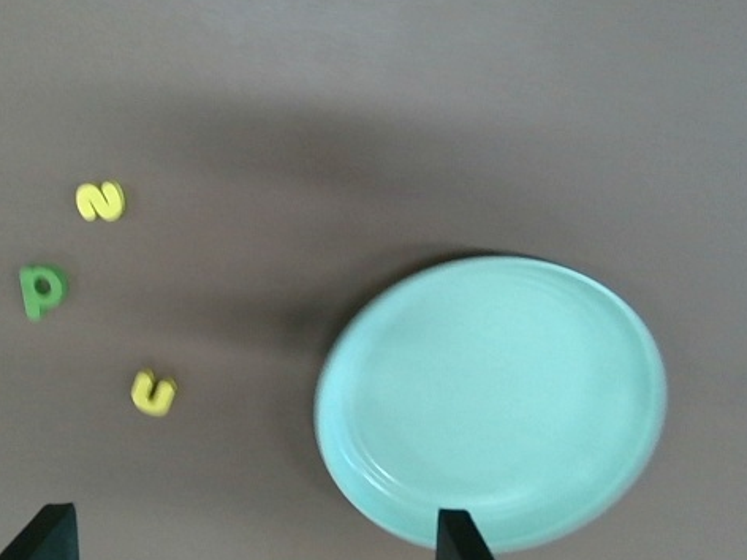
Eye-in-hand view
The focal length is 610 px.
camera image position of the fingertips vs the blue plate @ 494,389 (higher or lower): lower
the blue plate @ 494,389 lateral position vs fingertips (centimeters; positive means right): +13
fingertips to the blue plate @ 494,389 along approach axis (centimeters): 20
